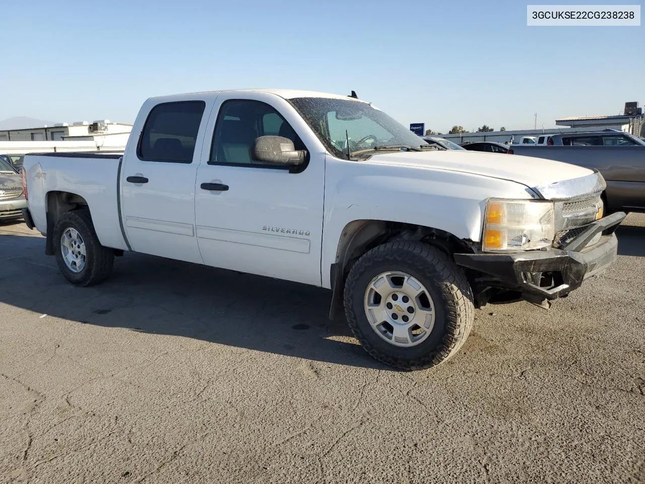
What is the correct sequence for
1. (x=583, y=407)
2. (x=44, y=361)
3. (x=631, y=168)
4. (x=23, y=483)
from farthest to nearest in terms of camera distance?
(x=631, y=168)
(x=44, y=361)
(x=583, y=407)
(x=23, y=483)

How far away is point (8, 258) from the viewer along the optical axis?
24.5 feet

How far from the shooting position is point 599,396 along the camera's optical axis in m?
3.24

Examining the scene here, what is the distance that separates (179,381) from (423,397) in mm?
1620

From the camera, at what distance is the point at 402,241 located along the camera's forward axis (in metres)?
3.68

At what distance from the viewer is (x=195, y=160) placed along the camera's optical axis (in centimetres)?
466

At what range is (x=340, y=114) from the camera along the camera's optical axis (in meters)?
4.50

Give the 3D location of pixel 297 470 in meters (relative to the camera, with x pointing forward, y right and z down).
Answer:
(2.62, -0.13, 1.13)

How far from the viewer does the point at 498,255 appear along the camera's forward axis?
326cm

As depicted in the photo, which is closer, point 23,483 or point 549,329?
point 23,483

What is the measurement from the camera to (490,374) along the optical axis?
3568 millimetres

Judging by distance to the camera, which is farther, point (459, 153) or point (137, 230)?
point (137, 230)

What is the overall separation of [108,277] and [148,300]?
3.05 ft

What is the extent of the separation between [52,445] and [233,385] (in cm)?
109

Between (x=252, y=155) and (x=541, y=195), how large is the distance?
202 centimetres

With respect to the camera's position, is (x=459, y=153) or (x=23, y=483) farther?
(x=459, y=153)

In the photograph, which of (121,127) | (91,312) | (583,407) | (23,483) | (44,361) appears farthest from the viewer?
(121,127)

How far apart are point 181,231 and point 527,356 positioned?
121 inches

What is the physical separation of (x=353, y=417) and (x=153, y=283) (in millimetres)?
3710

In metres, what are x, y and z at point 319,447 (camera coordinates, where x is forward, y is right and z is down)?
(2.79, -0.01, 1.09)

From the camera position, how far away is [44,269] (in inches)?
270

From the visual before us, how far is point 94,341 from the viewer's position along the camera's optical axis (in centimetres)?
434

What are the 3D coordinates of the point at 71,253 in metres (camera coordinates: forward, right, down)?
(6.00, -2.84, 0.13)
